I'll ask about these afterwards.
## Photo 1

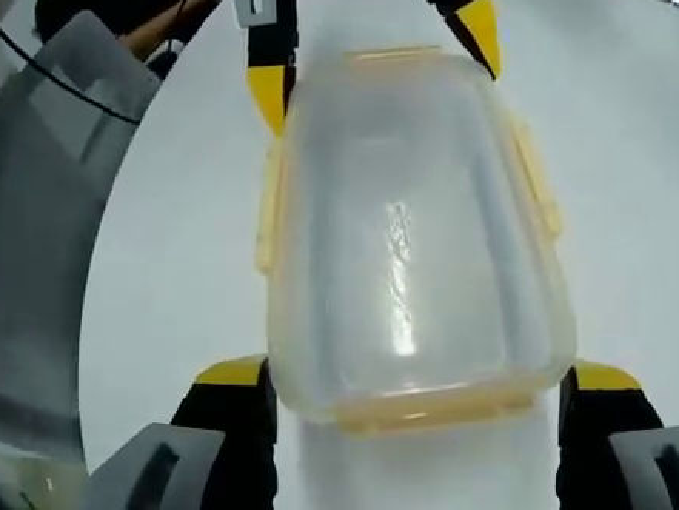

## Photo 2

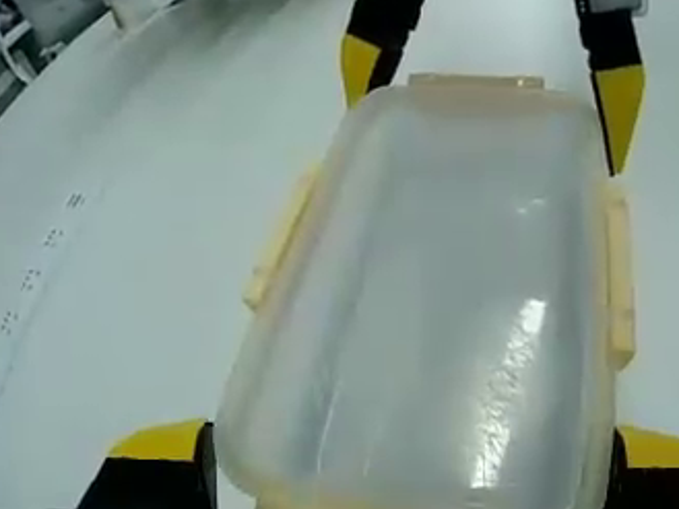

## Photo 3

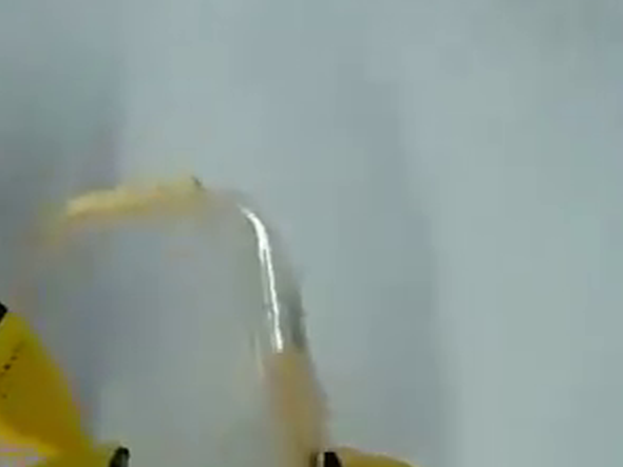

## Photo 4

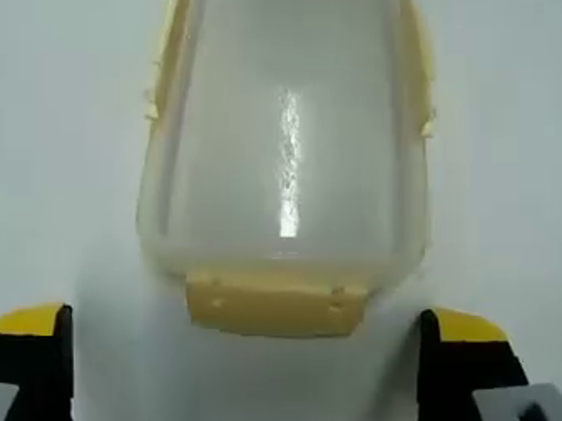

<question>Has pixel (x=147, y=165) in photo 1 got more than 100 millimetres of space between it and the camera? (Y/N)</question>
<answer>Y.</answer>
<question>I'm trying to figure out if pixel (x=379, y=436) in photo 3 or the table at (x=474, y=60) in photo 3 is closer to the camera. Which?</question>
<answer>Looking at pixel (x=379, y=436) in photo 3 and the table at (x=474, y=60) in photo 3, what sits nearer the lens is pixel (x=379, y=436) in photo 3.</answer>
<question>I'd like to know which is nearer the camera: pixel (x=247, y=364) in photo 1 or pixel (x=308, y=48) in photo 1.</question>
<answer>Pixel (x=247, y=364) in photo 1 and pixel (x=308, y=48) in photo 1 differ in depth, and the closer of them is pixel (x=247, y=364) in photo 1.</answer>
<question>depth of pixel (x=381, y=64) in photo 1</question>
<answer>The camera's distance to pixel (x=381, y=64) in photo 1 comes out to 158 millimetres.</answer>
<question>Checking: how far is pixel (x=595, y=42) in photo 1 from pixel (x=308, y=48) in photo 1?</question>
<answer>The Euclidean distance from pixel (x=595, y=42) in photo 1 to pixel (x=308, y=48) in photo 1 measures 334 millimetres.</answer>
